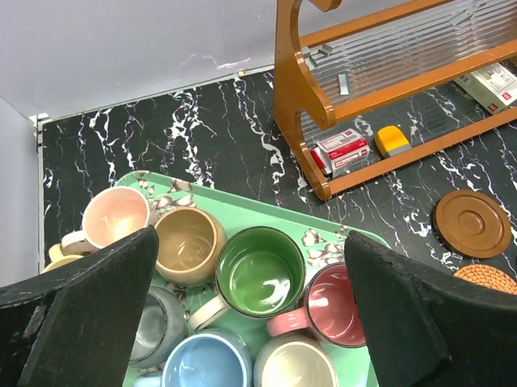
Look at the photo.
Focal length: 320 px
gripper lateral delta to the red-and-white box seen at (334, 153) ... Right 12.9 centimetres.
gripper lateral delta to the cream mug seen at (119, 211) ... Left 19.2 centimetres.
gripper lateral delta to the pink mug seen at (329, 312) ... Right 8.9 centimetres.
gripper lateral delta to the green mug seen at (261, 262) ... Right 1.3 centimetres.
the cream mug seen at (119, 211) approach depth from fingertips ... 19.2 centimetres.
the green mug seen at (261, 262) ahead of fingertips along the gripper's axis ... 13.8 centimetres.
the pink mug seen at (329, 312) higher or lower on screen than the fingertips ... Lower.
